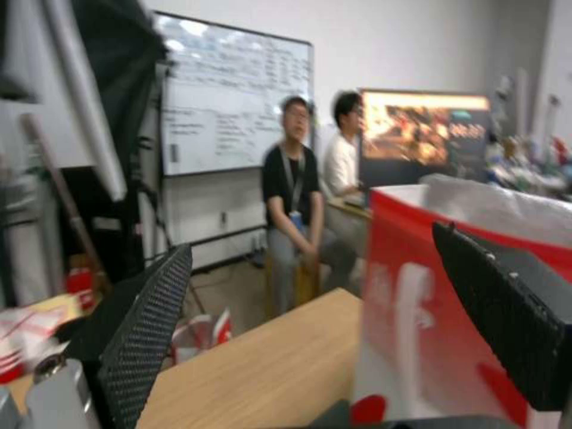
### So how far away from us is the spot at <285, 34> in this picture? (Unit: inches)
Depth: 108.6in.

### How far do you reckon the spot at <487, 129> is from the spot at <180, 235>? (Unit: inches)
It comes to 90.9in.

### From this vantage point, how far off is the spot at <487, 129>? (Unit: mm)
1369mm.

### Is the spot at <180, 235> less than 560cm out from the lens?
yes

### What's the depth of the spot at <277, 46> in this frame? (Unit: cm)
Maybe 265.3cm.

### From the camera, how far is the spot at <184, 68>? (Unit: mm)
Estimated at 2183mm.

